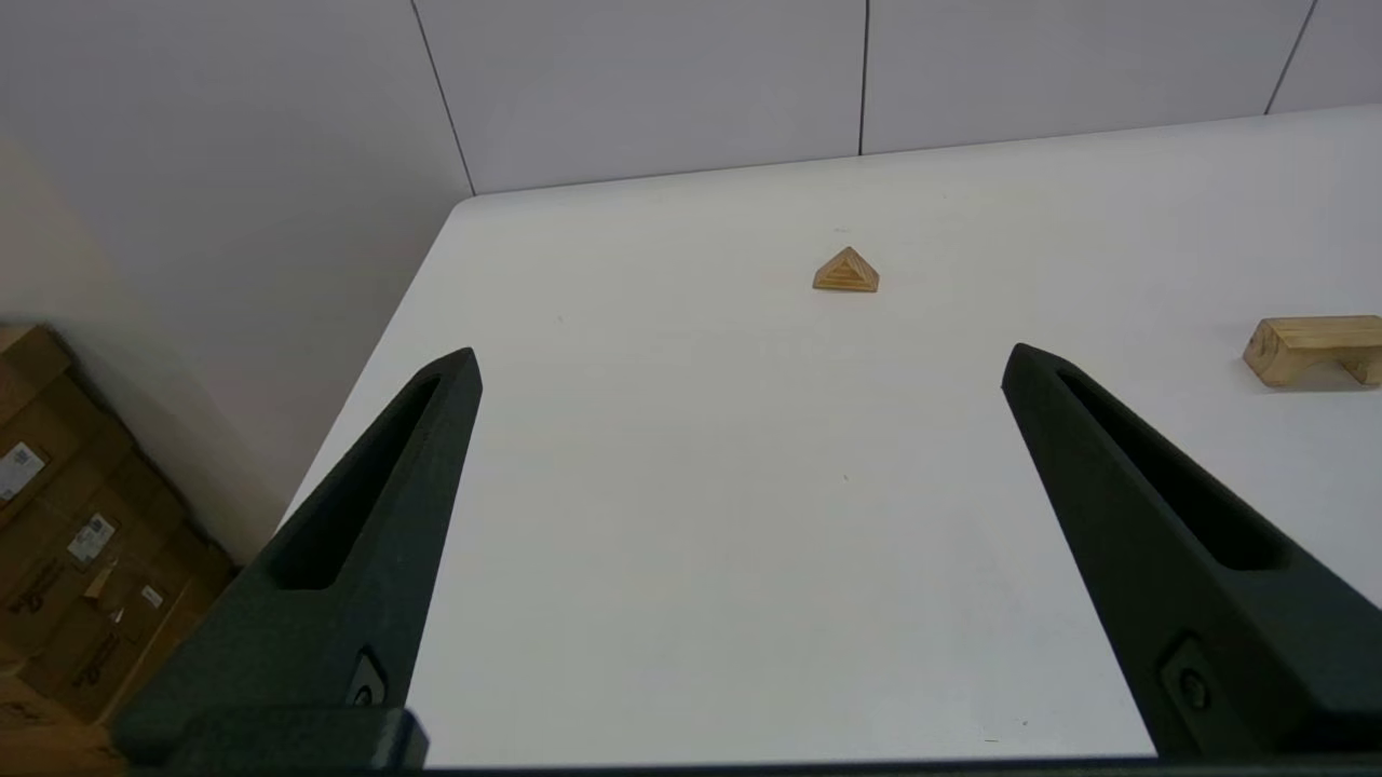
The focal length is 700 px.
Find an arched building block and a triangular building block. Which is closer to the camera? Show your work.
Arched building block: pixel (1312, 348), depth ≈ 38.3 cm
Triangular building block: pixel (847, 271), depth ≈ 51.8 cm
Comparison: 38.3 < 51.8
Closer to the camera: arched building block
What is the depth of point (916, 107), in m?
0.68
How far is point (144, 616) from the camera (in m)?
1.04
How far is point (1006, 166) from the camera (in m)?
0.66
